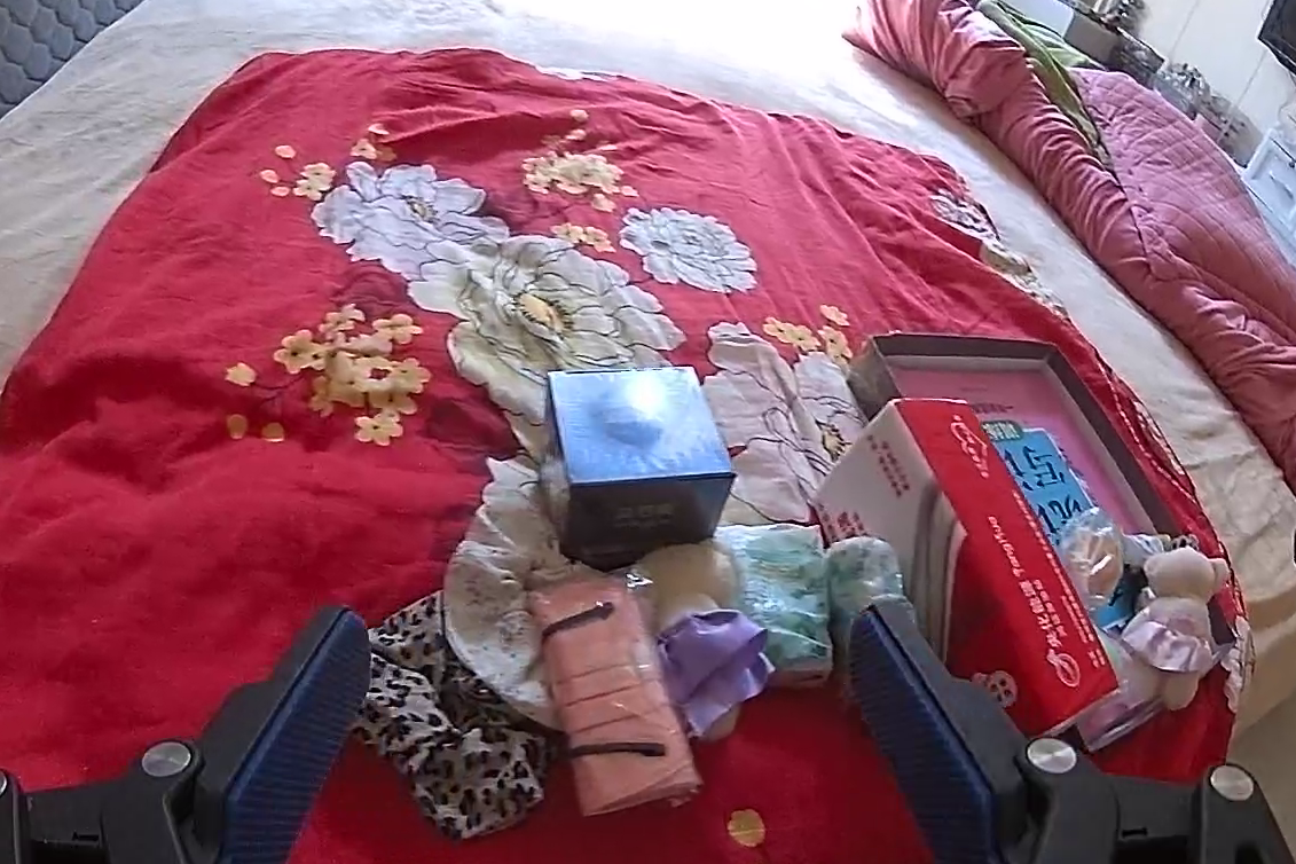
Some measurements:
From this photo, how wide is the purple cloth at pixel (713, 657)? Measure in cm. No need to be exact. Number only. 4
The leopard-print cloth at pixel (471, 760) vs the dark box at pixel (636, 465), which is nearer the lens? leopard-print cloth
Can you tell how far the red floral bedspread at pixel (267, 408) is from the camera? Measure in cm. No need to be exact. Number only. 35
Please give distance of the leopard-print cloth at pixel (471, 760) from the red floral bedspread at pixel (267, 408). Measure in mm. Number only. 218
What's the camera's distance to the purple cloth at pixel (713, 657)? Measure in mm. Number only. 256
